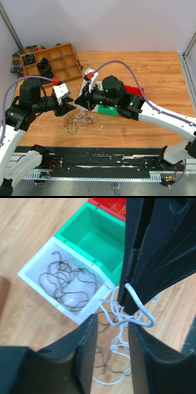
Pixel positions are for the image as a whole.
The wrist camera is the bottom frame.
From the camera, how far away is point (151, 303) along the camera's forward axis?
1.346ft

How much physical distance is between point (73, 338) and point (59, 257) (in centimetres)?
39.1

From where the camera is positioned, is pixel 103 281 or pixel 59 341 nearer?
pixel 59 341

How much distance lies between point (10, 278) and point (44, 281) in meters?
0.104

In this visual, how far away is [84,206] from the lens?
0.431 metres

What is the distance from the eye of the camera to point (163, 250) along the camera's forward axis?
95 mm

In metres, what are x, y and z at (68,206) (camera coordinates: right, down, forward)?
(-0.089, -0.271, 0.543)

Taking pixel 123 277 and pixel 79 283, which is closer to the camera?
pixel 123 277

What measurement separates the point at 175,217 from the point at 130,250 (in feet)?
0.110

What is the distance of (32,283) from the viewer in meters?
0.390

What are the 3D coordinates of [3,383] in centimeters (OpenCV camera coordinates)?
(-1.7, 1.6, 3.4)

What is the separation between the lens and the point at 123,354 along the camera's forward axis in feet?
1.266

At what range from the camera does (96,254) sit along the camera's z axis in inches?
18.67

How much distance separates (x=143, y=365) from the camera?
78 millimetres

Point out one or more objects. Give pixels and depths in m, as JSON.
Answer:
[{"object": "white bin", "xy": [28, 275], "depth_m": 0.415}]

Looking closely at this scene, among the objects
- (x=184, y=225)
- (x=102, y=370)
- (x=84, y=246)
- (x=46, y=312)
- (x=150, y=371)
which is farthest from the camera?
(x=84, y=246)

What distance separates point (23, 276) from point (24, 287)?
0.089 meters

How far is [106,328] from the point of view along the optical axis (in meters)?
0.412
